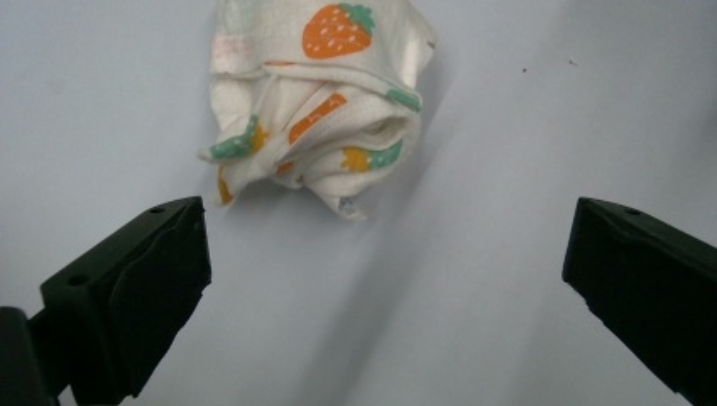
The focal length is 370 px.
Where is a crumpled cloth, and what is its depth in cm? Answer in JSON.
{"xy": [322, 102], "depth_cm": 12.9}
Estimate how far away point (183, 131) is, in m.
0.185
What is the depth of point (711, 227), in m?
0.177
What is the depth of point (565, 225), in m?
0.177
